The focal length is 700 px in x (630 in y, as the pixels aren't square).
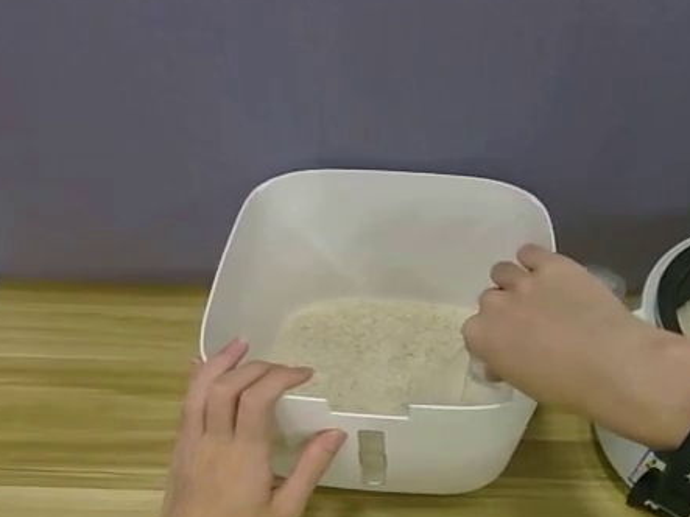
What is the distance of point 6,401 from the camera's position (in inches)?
24.08

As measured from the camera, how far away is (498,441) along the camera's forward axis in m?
0.446

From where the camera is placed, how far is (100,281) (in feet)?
2.414

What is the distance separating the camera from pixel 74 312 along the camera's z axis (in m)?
0.695

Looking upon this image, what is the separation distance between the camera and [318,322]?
0.616m

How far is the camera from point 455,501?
519mm
